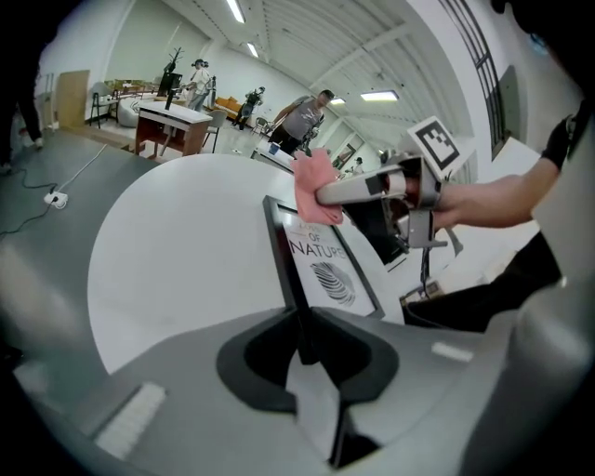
The surface at <232, 125> is at a depth of 147.6 in.
The direct distance between the surface at <382, 181> and the cloth located at <316, 187> works out to 3.2 in.
Of the two, the surface at <271, 325> and the cloth located at <316, 187>, the farther is the cloth located at <316, 187>.
In this photo, of the surface at <413, 224> and the surface at <235, 154>, the more distant one is the surface at <235, 154>.
Of the pair the surface at <396, 266> and the surface at <417, 222>, the one farther out is the surface at <396, 266>.
The z-distance from the camera to the surface at <382, 181> is 5.7 in.
